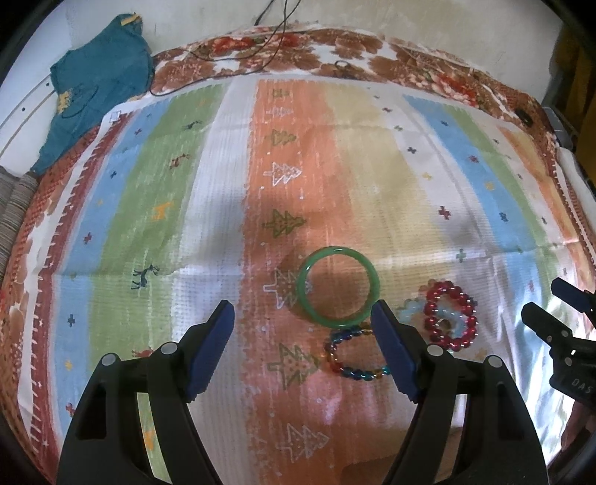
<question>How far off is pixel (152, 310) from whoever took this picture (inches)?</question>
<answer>6.9</answer>
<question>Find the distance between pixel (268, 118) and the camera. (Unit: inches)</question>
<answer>12.0</answer>
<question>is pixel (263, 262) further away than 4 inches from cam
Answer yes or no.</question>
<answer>yes</answer>
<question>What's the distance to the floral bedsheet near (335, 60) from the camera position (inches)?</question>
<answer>17.4</answer>
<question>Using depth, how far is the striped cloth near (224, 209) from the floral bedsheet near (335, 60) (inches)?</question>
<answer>20.3</answer>
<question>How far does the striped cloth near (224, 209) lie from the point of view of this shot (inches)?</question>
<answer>9.0</answer>
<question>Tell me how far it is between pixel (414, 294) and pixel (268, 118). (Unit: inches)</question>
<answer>12.0</answer>
